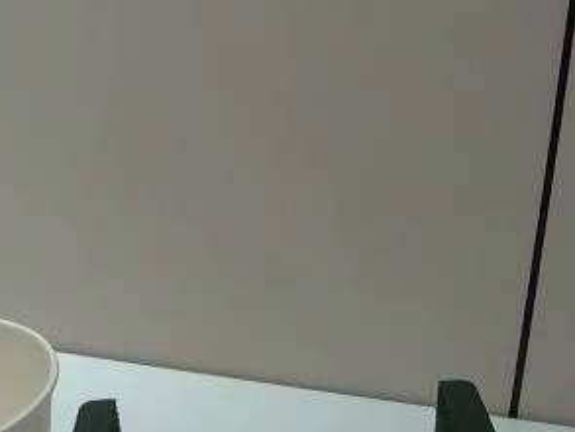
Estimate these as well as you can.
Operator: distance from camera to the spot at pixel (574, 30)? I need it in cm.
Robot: 34.6 centimeters
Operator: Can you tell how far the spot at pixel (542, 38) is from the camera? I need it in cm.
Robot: 34.9 centimeters
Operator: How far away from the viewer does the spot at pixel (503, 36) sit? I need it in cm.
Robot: 35.3 centimeters
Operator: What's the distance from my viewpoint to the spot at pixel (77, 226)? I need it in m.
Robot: 0.444 meters
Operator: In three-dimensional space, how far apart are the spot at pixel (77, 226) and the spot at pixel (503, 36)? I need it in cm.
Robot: 25.4 centimeters
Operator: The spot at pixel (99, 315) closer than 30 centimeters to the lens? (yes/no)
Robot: no
